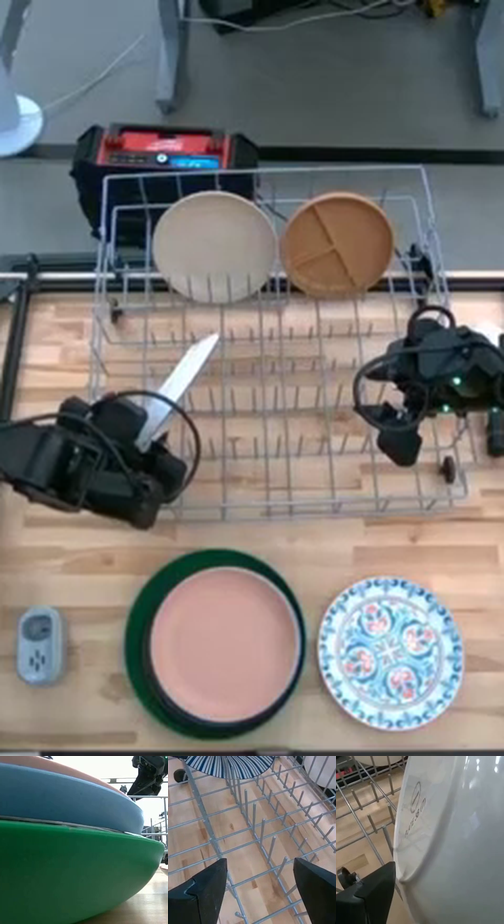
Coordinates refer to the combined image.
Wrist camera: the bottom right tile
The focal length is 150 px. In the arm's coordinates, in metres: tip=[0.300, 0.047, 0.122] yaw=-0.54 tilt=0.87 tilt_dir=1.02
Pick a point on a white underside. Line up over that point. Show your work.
White underside: pixel (490, 840)
Going straight down, the gripper lands at: (423, 899)
Error right in the image ≈ 0.018 m
Error up in the image ≈ -0.009 m, after correcting for the viewing angle (in raw pixels, the point is above the landing spot)
Image right, in the arm's axes = (cos(yaw), sin(yaw)) = (cos(-0.54), sin(-0.54)) = (0.858, -0.514)
Image up, in the arm's axes = (-sin(yaw), cos(yaw)) = (0.514, 0.858)
Move = error right × image right + error up × image up = 0.018 × (0.858, -0.514) + (-0.009) × (0.514, 0.858) = (0.011, -0.017) m
New position = tip + move = (0.300, 0.047) + (0.011, -0.017) = (0.311, 0.030) m
Length of the move = √(0.011² + (-0.017)²) = 0.02025 m
Lined up before moving (within 0.02 m)? 0.02025 ≥ 0.02, so no
